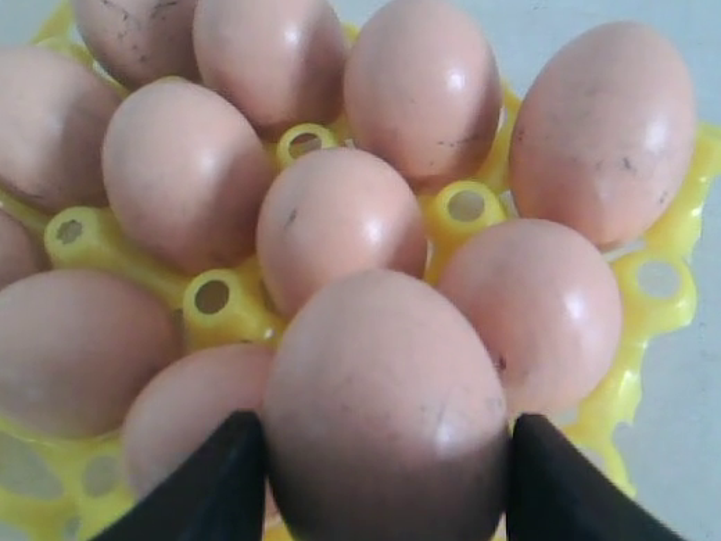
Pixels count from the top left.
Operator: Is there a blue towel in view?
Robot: no
Operator: At which pixel can you see the held egg, and how far away, in mm?
Robot: (386, 378), 100 millimetres
